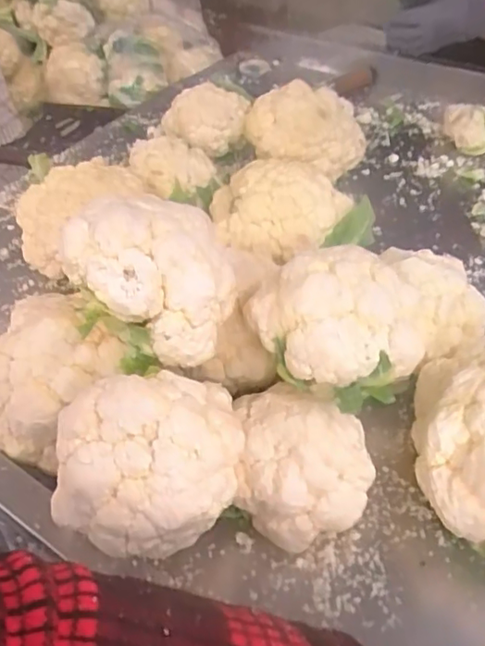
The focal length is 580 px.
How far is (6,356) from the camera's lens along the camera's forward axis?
50.0cm

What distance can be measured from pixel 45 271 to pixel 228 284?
0.331 metres

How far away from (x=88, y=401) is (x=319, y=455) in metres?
0.189

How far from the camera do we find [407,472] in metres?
0.557

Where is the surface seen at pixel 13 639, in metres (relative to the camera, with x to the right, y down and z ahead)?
(-0.102, 0.140, 0.259)

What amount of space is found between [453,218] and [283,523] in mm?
558

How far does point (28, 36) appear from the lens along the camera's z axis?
1471 mm

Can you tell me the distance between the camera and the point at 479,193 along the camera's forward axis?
0.886 metres

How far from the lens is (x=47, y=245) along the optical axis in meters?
0.685

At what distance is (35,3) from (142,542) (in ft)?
4.605

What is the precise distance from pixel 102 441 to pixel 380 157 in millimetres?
740

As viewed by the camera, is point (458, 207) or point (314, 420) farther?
point (458, 207)

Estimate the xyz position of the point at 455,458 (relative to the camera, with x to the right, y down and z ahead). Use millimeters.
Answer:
(167, 106, 468)

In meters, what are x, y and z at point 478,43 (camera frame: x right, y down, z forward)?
(0.388, -0.461, 0.953)

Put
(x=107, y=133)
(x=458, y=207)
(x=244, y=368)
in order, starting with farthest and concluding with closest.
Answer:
(x=107, y=133), (x=458, y=207), (x=244, y=368)

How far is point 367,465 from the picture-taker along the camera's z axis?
1.640ft

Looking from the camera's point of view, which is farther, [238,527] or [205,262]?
[238,527]

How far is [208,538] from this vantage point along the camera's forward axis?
0.510 m

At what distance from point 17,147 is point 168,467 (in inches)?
38.36

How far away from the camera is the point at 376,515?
21.04 inches

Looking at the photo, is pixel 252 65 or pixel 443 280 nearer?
pixel 443 280

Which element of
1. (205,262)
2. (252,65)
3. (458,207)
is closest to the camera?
(205,262)

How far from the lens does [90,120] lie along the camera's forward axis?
1.217m
